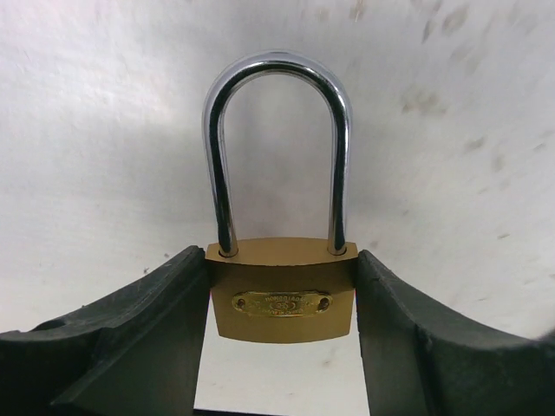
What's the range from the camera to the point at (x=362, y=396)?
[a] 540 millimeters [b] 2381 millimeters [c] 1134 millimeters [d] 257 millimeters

d

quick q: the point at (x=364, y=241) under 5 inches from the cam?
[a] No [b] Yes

a

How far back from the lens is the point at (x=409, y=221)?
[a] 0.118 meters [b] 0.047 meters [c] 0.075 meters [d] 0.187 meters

d

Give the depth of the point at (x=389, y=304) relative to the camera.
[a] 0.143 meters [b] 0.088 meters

b

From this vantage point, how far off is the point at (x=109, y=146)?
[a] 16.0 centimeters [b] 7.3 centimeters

a

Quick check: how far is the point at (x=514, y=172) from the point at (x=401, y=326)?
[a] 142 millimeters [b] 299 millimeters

a

